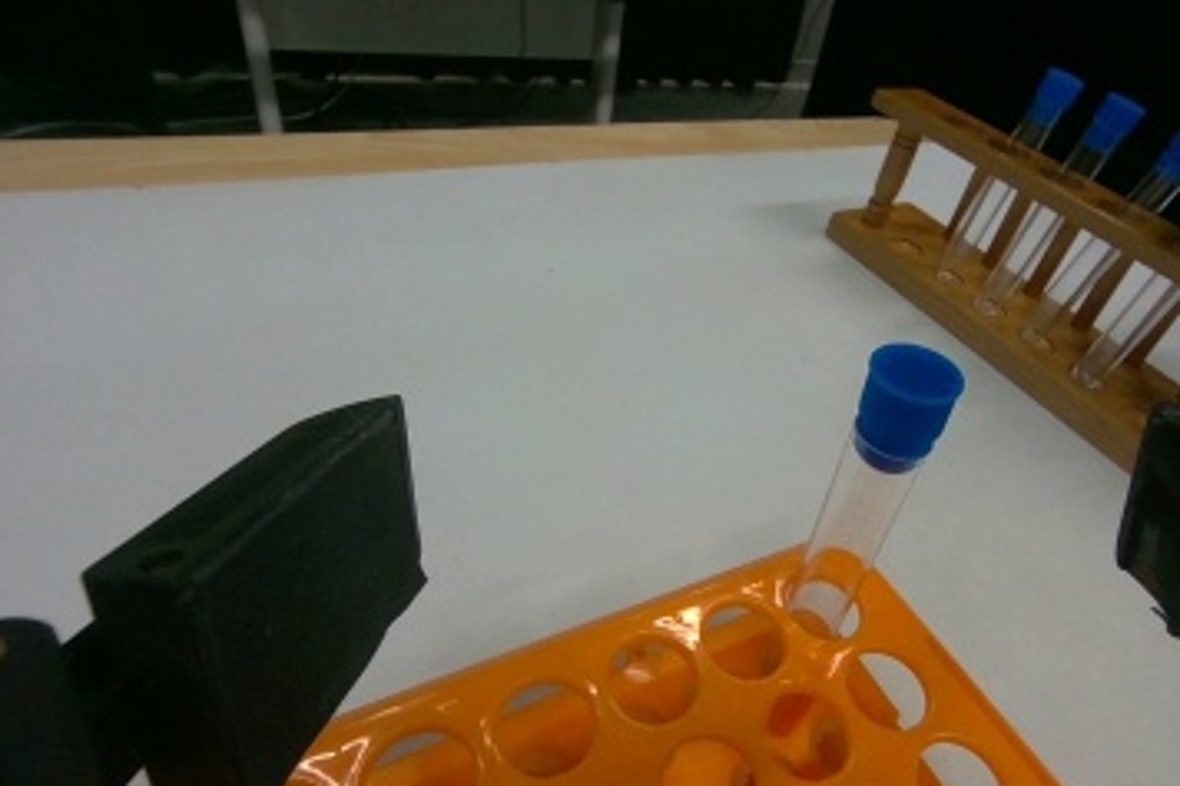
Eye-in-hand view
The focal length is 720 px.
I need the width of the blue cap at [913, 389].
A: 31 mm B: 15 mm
B
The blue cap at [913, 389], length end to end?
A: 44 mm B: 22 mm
B
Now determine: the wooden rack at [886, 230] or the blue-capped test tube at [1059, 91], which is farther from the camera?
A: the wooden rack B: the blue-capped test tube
A
